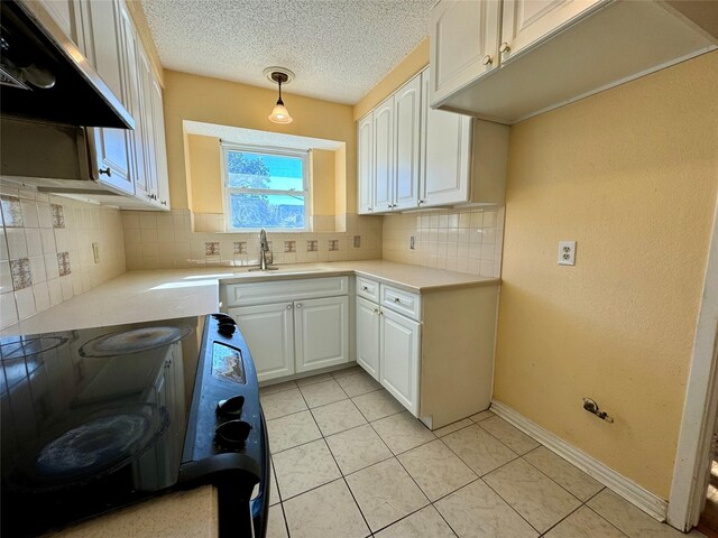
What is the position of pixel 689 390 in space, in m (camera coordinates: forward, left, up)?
(1.14, -1.24, -0.46)

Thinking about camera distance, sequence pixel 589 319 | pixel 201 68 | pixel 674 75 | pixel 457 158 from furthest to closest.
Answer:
pixel 201 68, pixel 457 158, pixel 589 319, pixel 674 75

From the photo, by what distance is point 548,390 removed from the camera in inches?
64.4

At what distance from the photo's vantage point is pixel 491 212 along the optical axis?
1868 mm

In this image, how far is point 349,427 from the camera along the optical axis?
180 cm

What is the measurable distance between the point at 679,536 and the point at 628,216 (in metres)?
1.25

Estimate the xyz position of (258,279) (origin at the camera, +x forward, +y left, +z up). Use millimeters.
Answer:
(2057, 684, -73)

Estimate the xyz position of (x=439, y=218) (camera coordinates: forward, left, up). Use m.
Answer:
(2.28, -0.60, 0.38)

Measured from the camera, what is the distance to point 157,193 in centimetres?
187

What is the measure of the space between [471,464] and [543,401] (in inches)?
21.1

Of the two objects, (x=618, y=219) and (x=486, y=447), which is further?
(x=486, y=447)

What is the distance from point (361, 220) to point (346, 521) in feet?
7.61

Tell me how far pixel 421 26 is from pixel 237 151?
1817mm

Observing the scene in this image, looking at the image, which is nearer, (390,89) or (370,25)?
(370,25)

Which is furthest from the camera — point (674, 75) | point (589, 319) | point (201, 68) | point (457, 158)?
point (201, 68)

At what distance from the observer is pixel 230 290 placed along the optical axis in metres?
2.02

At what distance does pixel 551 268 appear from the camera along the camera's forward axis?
1.57 metres

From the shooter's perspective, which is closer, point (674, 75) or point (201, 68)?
point (674, 75)

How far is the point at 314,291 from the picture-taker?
227cm

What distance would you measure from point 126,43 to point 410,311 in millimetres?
1877

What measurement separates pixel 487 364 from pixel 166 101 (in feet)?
9.51

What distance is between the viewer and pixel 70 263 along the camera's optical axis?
4.71 ft

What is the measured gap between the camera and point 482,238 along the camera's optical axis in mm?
1930
